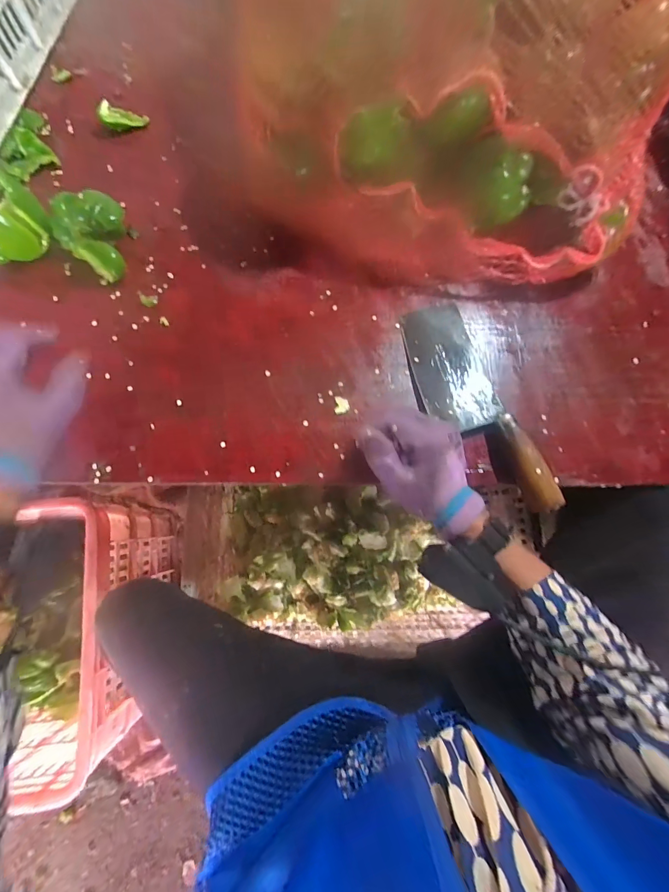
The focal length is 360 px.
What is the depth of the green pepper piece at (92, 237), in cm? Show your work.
Edge pixels: (105, 194), (105, 284)
Physical size ≈ 9.6 cm
Size in pixels = 284 − 194 = 90 px
Distance = focal length × physical size / size in pixels = 360 × 9.6 / 90 = 38.4 cm
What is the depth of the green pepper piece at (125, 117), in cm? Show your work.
Edge pixels: (97, 106), (147, 127)
Physical size ≈ 6.7 cm
Size in pixels = √((147 − 97)² + (127 − 106)²) = 54 px
Distance = focal length × physical size / size in pixels = 360 × 6.7 / 54 = 44.7 cm
